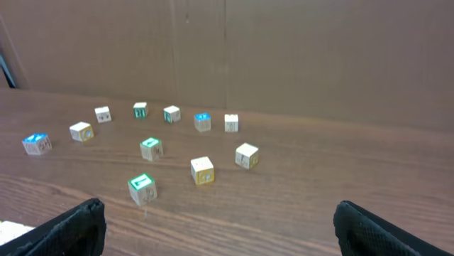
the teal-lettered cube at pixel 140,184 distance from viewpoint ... 328 millimetres.
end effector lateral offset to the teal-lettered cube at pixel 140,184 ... 122 millimetres to the left.
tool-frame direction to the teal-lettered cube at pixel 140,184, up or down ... Down.
